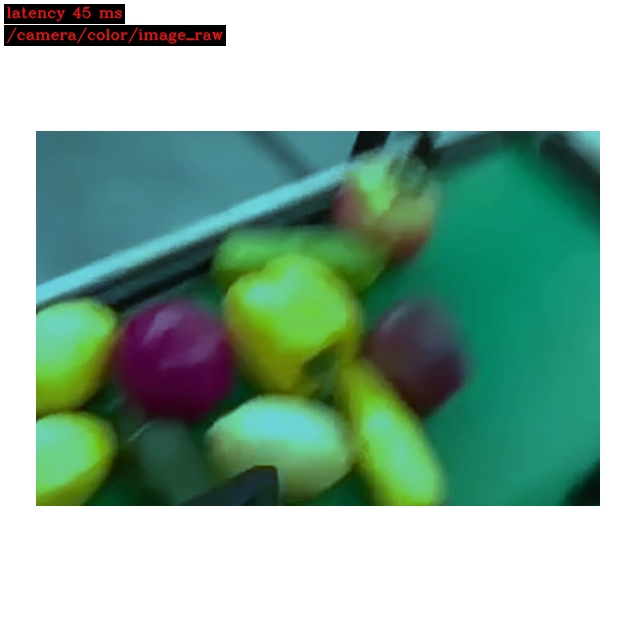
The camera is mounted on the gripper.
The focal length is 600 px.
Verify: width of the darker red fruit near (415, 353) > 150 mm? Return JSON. {"value": false}
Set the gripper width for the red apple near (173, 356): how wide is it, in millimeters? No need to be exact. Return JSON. {"value_mm": 64}
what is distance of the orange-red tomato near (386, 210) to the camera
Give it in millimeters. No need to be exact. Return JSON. {"value_mm": 445}
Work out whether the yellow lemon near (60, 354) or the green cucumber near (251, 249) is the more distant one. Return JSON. {"value": "green cucumber"}
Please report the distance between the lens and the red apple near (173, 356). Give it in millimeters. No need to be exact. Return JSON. {"value_mm": 329}
